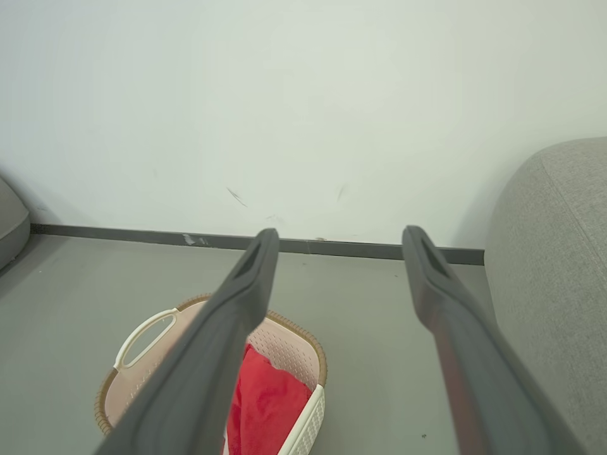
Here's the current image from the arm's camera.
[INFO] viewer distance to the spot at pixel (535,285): 31.6 cm.
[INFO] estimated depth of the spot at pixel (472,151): 50.5 cm.
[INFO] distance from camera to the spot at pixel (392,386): 51.4 cm.
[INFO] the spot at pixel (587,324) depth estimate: 23.6 cm.
